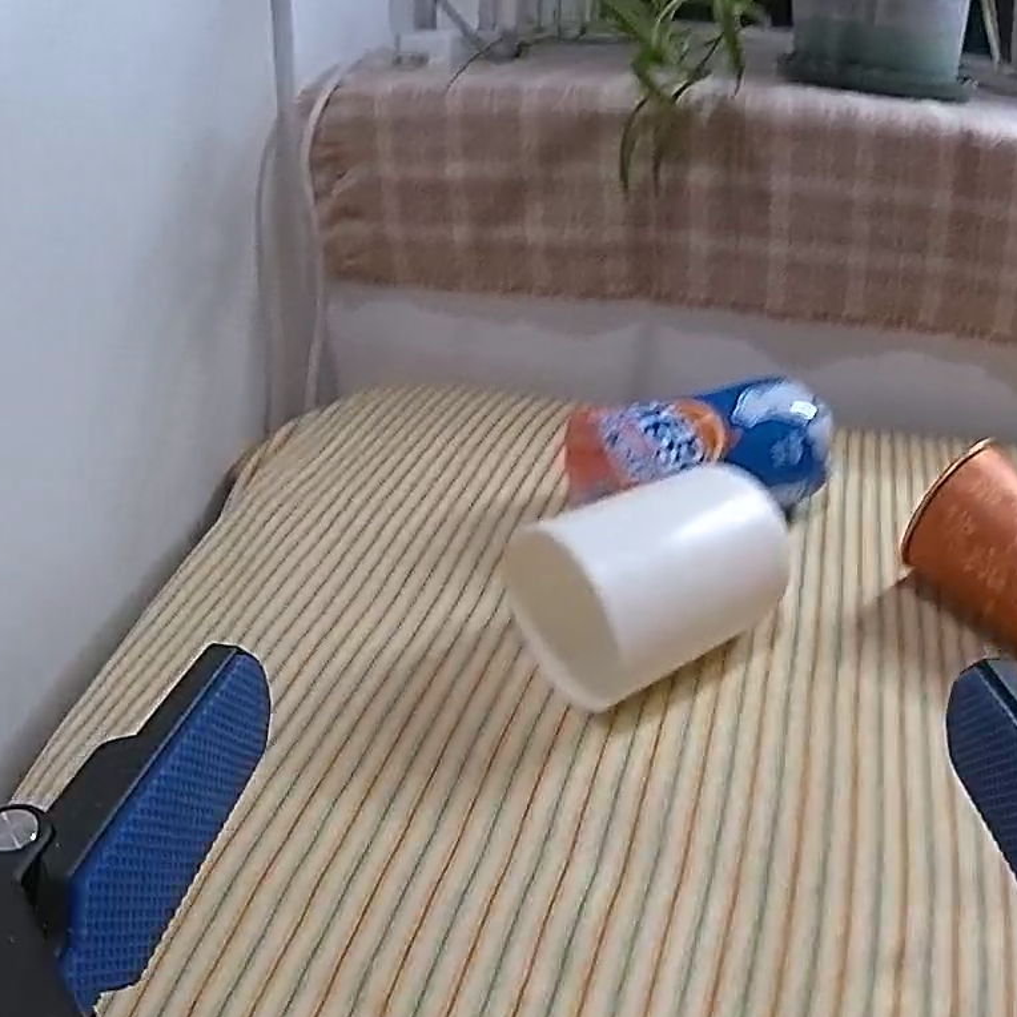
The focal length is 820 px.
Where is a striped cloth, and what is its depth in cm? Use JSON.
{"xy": [711, 951], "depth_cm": 21.2}
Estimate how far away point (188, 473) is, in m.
0.45
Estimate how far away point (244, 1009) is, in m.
0.18
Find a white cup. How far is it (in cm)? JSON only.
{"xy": [630, 585], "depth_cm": 27.6}
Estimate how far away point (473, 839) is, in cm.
24.9
